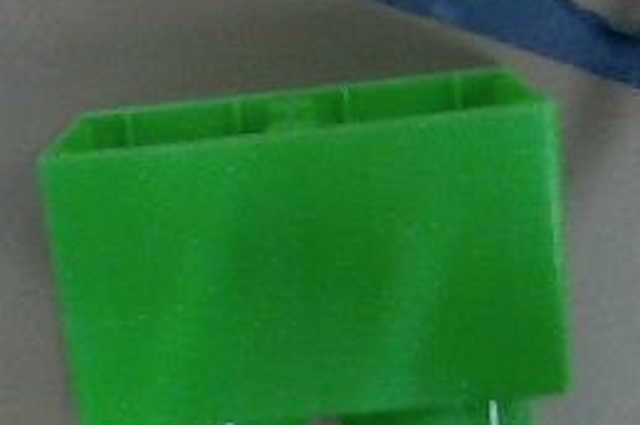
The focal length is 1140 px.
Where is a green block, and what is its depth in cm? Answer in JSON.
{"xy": [282, 258], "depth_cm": 13.9}
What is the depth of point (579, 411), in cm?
17.4
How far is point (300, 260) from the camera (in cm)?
13.9
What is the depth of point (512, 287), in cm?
13.8
